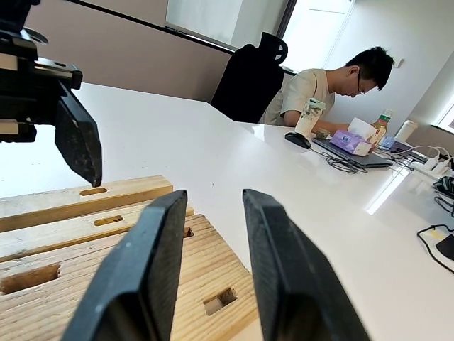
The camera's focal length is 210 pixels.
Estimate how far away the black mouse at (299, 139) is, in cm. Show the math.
Physical size: about 8.1 cm
Edges: (287, 133), (311, 145)
Apparent size = sqrt((311 - 287)^2 + (145 - 133)^2) = 27 px
Distance = focal length * physical size / apparent size = 210 * 8.1 / 27 = 63.0 cm
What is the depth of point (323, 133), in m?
0.808
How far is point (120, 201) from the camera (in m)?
0.223
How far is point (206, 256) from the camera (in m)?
0.195
